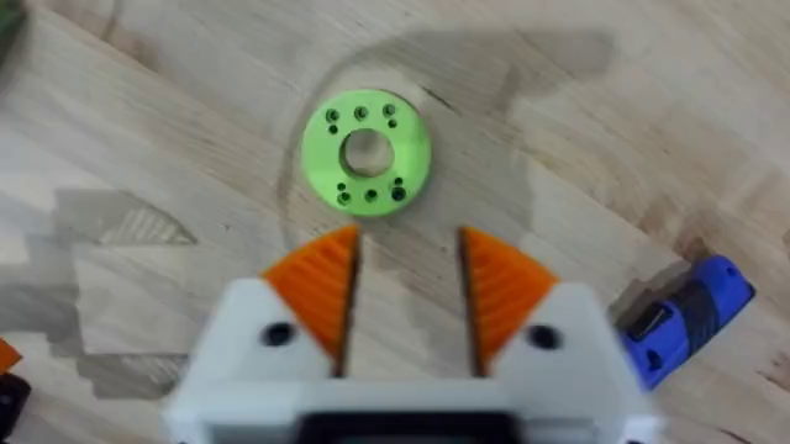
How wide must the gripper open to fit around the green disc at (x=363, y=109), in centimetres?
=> About 8.6 centimetres, judging by the image.
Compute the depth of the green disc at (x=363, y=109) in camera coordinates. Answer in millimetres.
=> Its depth is about 305 millimetres.
